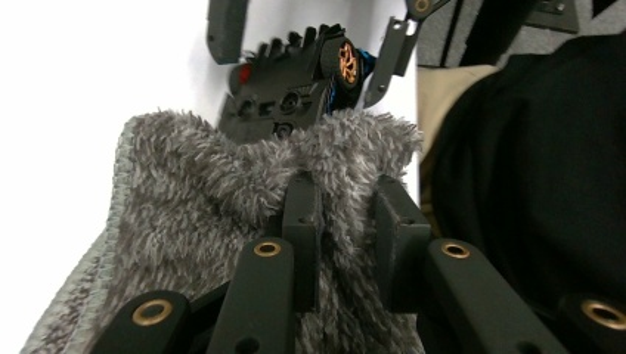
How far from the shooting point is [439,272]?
0.064 meters

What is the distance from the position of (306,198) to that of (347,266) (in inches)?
0.86

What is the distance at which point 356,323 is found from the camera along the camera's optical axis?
0.287 feet

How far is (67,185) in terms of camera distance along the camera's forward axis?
0.548 ft

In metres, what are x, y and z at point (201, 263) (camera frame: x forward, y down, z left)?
(0.098, 0.026, 0.034)

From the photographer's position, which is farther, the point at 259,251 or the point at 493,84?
the point at 493,84

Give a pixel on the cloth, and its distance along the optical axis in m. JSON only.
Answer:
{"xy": [200, 185], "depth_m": 0.106}

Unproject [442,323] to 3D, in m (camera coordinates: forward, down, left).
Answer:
(0.066, 0.031, -0.027)

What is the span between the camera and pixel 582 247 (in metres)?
0.202

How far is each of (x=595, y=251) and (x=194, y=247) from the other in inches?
9.34

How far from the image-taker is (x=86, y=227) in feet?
0.528

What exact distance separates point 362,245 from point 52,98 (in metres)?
0.200

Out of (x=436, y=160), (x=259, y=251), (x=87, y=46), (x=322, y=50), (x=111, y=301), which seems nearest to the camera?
(x=259, y=251)

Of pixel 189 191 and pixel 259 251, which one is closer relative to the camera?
pixel 259 251

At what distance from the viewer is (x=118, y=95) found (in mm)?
187

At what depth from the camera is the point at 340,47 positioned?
0.459 feet

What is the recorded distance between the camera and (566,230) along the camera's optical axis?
210 millimetres
